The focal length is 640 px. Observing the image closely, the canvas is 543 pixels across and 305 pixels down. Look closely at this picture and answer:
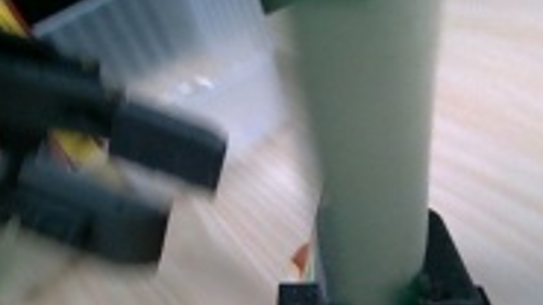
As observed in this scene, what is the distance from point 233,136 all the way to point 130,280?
0.339 ft

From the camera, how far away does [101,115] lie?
22.7 cm

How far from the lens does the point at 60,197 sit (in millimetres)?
173

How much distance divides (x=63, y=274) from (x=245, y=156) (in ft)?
0.408

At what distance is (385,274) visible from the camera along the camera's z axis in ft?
0.240

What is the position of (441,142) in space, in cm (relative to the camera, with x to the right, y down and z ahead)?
(9.1, -0.5, 33.6)

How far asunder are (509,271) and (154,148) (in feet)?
0.477

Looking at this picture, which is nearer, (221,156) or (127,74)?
(221,156)

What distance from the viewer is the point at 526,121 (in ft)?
1.058

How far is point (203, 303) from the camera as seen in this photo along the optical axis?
29.8cm

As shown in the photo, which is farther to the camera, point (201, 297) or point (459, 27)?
point (459, 27)

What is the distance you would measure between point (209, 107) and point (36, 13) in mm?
641

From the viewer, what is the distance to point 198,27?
479 mm

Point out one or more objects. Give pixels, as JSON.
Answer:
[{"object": "pouch", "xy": [365, 142]}]

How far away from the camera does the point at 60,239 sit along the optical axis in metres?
0.178

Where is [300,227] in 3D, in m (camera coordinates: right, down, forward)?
(0.015, 0.038, 0.319)

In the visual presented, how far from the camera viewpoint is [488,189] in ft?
0.958

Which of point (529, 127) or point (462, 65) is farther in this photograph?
point (462, 65)
